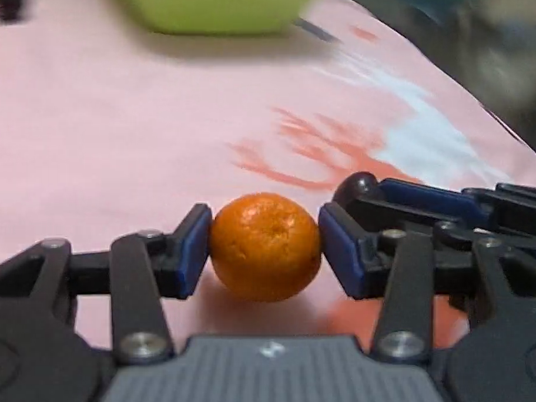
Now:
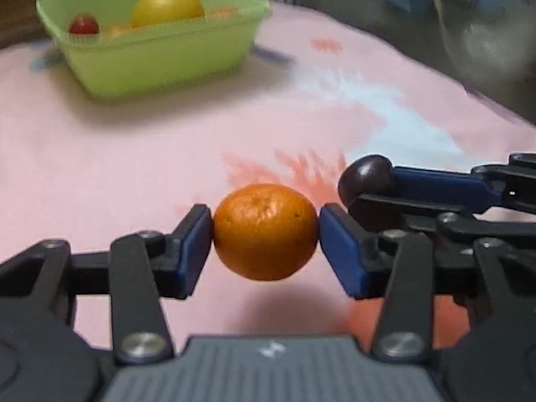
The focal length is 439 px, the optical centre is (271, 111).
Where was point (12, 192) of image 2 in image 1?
[62, 95]
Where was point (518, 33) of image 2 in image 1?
[531, 68]
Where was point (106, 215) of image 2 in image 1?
[157, 137]
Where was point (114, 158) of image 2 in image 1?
[169, 85]
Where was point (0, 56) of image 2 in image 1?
out of view
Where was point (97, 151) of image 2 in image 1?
[151, 75]
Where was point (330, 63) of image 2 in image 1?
[366, 51]
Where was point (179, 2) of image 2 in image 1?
out of view
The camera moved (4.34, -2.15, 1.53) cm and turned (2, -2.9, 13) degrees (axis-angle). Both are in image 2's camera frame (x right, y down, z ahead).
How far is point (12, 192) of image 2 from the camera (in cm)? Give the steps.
In image 1: (62, 95)
Lens distortion: too large to triangulate
Estimated depth ≈ 21.0 cm
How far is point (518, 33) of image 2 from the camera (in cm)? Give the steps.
In image 1: (531, 68)
Lens distortion: too large to triangulate
Estimated depth ≈ 44.8 cm
